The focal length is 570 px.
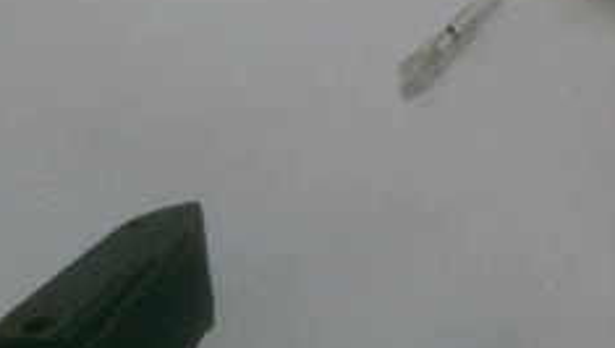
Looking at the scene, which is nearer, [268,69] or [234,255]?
[234,255]

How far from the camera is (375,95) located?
264mm

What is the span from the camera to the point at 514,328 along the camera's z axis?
6.57 inches

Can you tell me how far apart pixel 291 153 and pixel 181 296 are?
151 millimetres

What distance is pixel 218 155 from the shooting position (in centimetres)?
23.2

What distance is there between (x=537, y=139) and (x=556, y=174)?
23 millimetres

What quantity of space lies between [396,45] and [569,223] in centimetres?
14.2

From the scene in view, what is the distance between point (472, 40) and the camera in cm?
30.5

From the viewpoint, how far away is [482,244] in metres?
0.193

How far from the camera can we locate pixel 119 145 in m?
0.237

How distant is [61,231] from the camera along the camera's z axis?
0.664ft

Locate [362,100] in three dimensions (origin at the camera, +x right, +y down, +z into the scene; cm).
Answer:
(2.6, -3.4, 26.1)

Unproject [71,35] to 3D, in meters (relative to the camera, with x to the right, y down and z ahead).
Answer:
(-0.113, -0.068, 0.301)

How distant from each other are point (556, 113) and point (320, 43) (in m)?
0.125

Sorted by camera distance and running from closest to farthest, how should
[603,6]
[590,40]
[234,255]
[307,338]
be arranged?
[307,338] → [234,255] → [590,40] → [603,6]

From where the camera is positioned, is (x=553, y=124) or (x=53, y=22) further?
(x=53, y=22)

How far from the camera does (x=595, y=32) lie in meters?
0.315

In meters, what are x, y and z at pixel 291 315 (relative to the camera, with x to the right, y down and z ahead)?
(-0.004, 0.043, 0.175)

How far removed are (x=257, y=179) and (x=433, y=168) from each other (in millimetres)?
69

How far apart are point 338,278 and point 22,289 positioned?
0.095 m

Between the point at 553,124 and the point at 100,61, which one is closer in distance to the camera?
the point at 553,124

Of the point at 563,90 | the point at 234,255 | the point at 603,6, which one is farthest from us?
the point at 603,6

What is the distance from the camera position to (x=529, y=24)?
0.321 m
